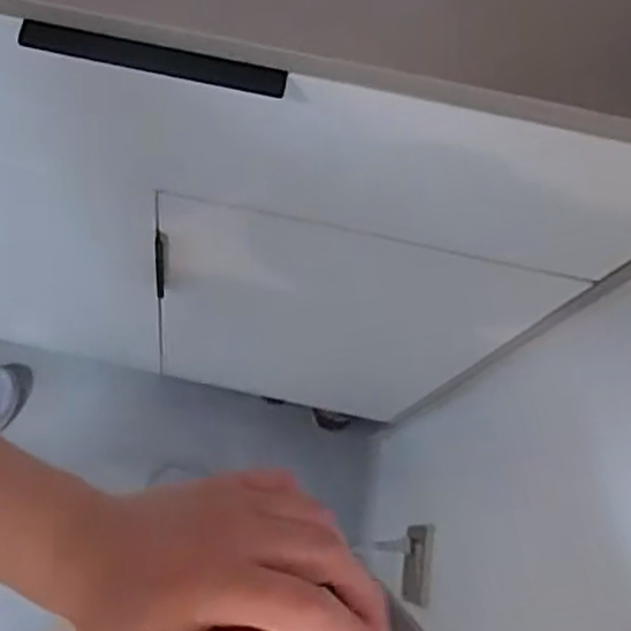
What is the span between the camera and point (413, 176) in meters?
0.519

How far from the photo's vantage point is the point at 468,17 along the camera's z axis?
446 millimetres

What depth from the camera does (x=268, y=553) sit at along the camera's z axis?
337 mm

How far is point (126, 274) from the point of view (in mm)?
796

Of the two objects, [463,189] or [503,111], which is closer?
[503,111]

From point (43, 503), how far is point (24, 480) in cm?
1.4

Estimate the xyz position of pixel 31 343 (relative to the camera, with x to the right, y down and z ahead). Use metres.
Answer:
(-0.411, 0.040, 1.120)

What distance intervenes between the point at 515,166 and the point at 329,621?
0.286 metres

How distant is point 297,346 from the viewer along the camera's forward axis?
0.888m

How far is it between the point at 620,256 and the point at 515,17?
208mm

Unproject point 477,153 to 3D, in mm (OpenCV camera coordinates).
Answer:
(96, -99, 477)

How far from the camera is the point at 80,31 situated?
1.315 feet

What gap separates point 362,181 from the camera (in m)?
0.528

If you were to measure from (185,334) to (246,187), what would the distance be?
0.377 metres

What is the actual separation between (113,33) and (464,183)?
0.804ft

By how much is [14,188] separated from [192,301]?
23.6 centimetres

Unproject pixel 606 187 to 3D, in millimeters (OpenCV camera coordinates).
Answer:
(176, -81, 498)

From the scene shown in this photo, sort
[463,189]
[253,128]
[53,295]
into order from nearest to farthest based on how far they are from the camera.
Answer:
[253,128] < [463,189] < [53,295]

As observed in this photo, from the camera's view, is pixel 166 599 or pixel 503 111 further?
pixel 503 111

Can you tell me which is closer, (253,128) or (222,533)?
(222,533)

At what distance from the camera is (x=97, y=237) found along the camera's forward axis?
0.710 metres

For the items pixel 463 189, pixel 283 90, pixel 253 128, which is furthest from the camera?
pixel 463 189

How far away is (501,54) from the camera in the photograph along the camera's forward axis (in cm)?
45.7
